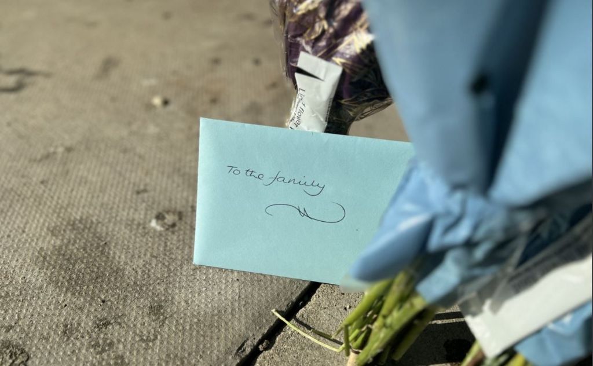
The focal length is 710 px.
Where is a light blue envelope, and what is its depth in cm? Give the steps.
Location: (291, 198)
Opposite edges: (197, 205), (394, 189)
Size in pixels = √((394 - 197)² + (205 - 189)²) = 198 px
Actual size ≈ 14.2 cm
Distance = focal length · actual size / size in pixels = 710 · 14.2 / 198 = 50.9 cm
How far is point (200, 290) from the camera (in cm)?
54.2
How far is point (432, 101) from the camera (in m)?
0.35
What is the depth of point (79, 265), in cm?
55.6
